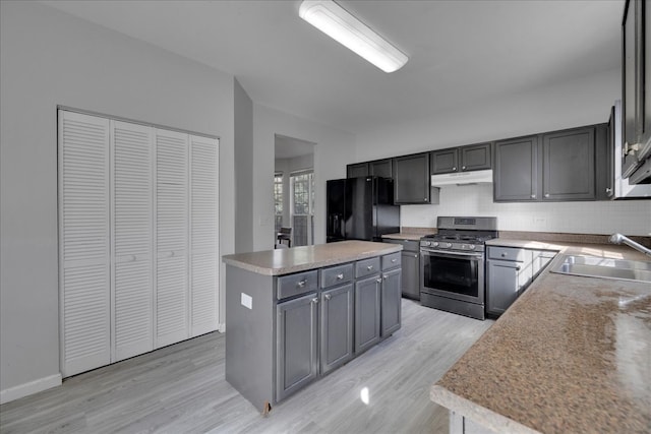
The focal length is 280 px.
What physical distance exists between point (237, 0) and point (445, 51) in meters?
1.89

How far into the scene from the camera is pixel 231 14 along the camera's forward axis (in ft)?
7.29

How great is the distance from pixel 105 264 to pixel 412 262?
140 inches

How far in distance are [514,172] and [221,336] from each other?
392cm

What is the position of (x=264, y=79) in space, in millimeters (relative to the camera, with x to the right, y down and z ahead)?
(-712, -1615, 3314)

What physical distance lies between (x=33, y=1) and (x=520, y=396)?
3502 mm

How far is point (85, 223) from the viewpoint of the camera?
2.31 m

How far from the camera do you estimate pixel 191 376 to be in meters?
2.26

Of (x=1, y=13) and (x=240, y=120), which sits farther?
(x=240, y=120)

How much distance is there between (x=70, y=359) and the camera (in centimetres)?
224

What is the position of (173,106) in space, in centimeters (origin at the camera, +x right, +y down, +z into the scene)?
(-149, -109, 276)

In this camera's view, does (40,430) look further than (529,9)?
No

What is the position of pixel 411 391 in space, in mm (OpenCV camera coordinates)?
(633, 1289, 2076)

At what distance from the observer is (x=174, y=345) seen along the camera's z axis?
279 cm

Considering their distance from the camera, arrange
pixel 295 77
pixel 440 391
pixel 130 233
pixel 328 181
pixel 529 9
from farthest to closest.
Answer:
pixel 328 181
pixel 295 77
pixel 130 233
pixel 529 9
pixel 440 391

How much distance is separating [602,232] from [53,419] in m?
5.12

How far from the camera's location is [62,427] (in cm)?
173

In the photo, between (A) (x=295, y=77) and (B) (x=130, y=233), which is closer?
(B) (x=130, y=233)

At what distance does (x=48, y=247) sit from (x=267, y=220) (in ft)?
7.79

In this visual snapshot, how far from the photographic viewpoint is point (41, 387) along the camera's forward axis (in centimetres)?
206

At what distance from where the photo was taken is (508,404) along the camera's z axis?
1.73ft

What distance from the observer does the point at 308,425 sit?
1.75m

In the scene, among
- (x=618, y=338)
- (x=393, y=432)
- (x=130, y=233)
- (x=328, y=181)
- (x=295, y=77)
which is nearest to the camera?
(x=618, y=338)
